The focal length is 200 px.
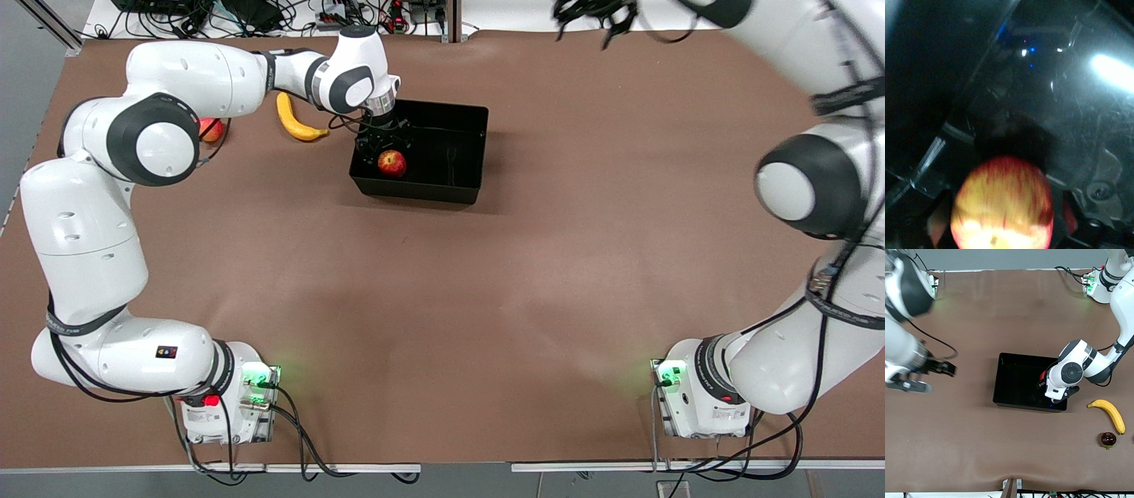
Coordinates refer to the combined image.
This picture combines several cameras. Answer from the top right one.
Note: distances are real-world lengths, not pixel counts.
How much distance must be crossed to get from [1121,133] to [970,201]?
12.4cm

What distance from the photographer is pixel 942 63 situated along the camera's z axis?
15.1 cm

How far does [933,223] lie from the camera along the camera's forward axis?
120mm

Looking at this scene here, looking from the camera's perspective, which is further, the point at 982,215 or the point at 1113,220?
the point at 1113,220

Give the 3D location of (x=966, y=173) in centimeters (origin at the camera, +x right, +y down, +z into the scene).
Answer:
(-4.0, 4.7, 19.0)

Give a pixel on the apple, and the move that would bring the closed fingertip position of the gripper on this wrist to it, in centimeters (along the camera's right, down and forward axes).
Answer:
(1002, 205), offset (-0.2, -1.9, -5.1)

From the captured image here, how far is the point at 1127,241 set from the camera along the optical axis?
0.091 m

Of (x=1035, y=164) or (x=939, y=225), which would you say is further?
(x=1035, y=164)

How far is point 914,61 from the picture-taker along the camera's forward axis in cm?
14.8

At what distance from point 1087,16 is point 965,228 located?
0.499 ft

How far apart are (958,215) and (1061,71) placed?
118 millimetres

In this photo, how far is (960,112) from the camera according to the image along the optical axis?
0.166m

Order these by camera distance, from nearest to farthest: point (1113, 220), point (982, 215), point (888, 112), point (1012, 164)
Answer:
point (982, 215)
point (1012, 164)
point (888, 112)
point (1113, 220)

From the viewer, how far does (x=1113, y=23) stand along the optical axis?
0.420 ft

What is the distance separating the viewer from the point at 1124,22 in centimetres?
12.7

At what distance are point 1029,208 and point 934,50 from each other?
0.125m

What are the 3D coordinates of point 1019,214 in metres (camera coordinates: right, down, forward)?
(0.005, 0.050, 0.111)

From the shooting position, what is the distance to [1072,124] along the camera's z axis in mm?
158
